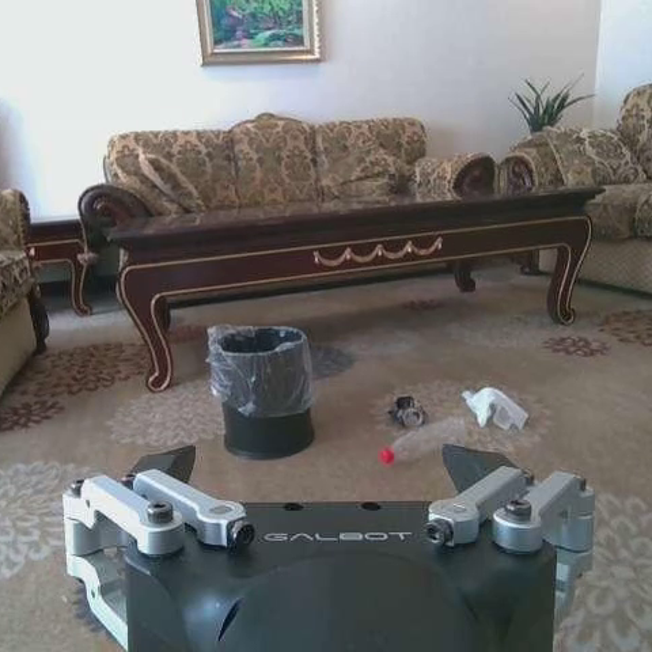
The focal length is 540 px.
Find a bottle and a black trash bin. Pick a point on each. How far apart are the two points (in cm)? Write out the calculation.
Bottle: at (421, 442), depth ≈ 121.1 cm
Black trash bin: at (261, 366), depth ≈ 116.8 cm
Offset in the image plane ≈ 40.0 cm
Depth offset = 121.1 - 116.8 = 4.3 cm
Straight-line distance = sqrt(offset in the image plane^2 + depth offset^2) = sqrt(40.0^2 + 4.3^2) = 40.2 cm
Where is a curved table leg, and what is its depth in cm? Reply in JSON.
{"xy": [147, 306], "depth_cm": 162.7}
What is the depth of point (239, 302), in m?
2.812
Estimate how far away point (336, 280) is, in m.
2.866
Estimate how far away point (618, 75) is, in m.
3.817
